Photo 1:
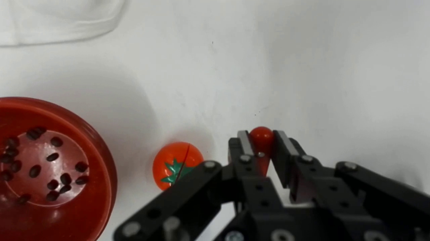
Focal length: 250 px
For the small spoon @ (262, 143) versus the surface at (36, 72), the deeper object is the surface at (36, 72).
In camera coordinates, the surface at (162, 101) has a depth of 0.29 metres.
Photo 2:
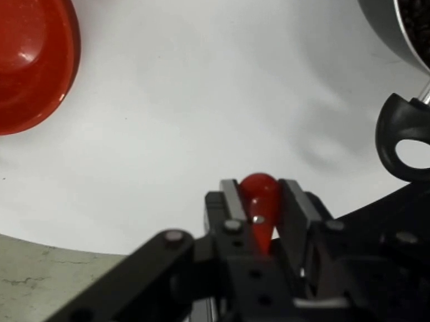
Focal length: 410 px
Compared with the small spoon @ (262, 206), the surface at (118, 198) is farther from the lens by 0.31 metres.
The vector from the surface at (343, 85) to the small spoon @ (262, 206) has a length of 0.28 metres.
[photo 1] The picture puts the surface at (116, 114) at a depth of 0.28 metres.
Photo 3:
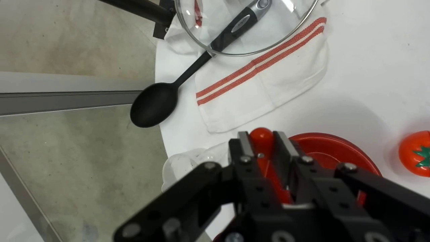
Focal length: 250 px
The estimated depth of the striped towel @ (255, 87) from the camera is 0.44 metres.
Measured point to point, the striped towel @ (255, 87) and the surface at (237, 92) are 0.04 metres apart.
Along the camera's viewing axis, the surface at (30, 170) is 2.48 metres out.
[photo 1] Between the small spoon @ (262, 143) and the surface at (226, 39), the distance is 0.17 metres.
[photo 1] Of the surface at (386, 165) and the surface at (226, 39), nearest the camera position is the surface at (226, 39).
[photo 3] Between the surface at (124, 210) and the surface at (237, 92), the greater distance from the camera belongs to the surface at (124, 210).
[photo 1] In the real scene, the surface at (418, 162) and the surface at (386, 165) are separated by 0.05 metres, point to point.
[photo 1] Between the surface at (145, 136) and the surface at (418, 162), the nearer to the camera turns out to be the surface at (145, 136).
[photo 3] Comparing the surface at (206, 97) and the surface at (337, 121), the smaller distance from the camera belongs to the surface at (337, 121).
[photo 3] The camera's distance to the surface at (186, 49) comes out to 0.49 metres.
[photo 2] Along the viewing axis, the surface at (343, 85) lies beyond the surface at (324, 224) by 0.27 metres.
